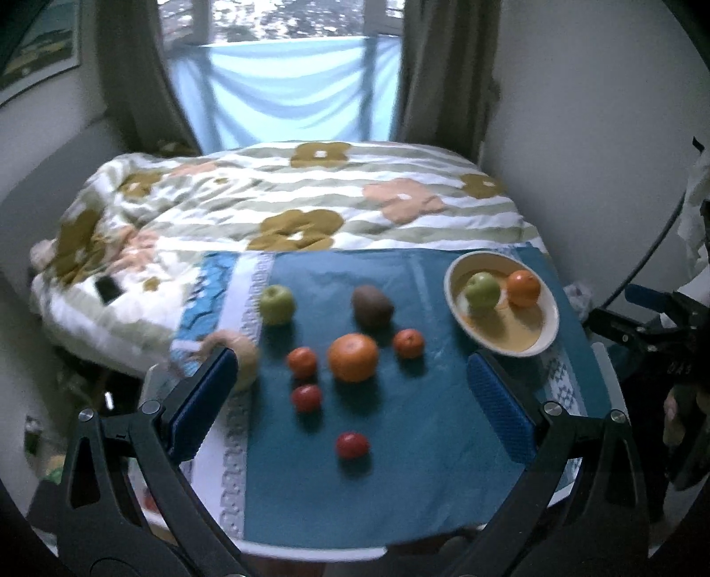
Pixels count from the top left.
Prompt: narrower than 4 inches, the brown kiwi? Answer yes or no.
Response: yes

Prompt: Estimate depth: the bowl. Report lengths in inches.
Response: 13.8

Prompt: What does the green apple at (277, 303) measure across? Report lengths in inches.
Response: 1.8

Prompt: I'm trying to tell which is farther from the camera, the brown kiwi or the blue cloth at (309, 88).
Response: blue cloth

Prompt: Tell me the distance from the camera to the green apple at (277, 303). Report lengths in inches.
Response: 12.8

